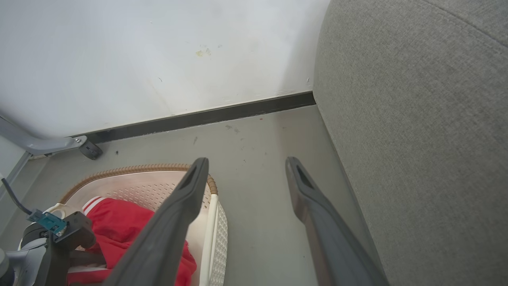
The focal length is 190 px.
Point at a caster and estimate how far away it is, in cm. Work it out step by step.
Pixel: (91, 149)
Opposite edges: (83, 144), (98, 157)
Span in the image = sqrt((98 - 83)^2 + (157 - 144)^2) = 20 px
Actual span: about 5.5 cm
Depth = focal length * actual span / span in the image = 190 * 5.5 / 20 = 52.2 cm
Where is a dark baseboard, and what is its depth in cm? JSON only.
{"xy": [198, 117], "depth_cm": 56.0}
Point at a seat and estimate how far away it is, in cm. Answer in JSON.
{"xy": [416, 118], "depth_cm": 15.1}
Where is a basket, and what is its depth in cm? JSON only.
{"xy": [135, 171], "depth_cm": 33.4}
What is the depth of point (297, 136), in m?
0.49
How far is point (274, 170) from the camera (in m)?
0.45
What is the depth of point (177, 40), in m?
0.40
